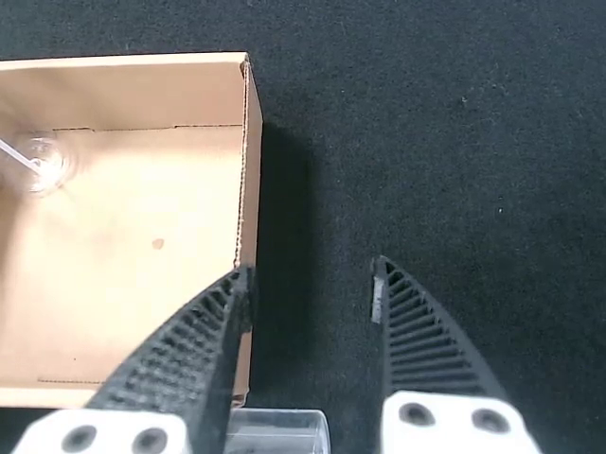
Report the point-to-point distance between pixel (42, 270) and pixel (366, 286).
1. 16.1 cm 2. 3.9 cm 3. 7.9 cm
1.

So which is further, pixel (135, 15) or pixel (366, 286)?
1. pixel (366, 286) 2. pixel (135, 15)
2.

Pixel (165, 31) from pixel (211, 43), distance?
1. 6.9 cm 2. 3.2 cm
2.

